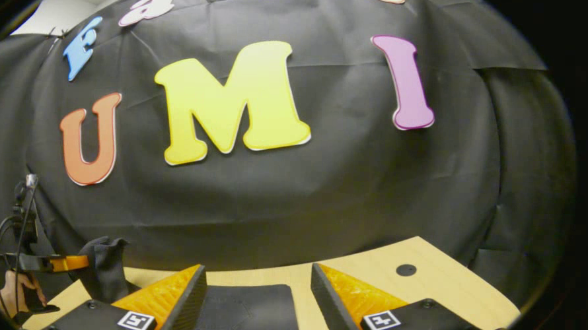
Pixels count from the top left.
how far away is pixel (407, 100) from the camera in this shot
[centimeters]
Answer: 49.2
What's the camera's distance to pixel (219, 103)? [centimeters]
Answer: 48.7
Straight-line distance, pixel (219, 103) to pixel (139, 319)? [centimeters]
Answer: 52.1
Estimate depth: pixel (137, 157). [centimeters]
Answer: 47.8
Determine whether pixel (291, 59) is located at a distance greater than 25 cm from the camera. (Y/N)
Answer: Y.
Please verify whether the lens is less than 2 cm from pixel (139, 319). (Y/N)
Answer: N.
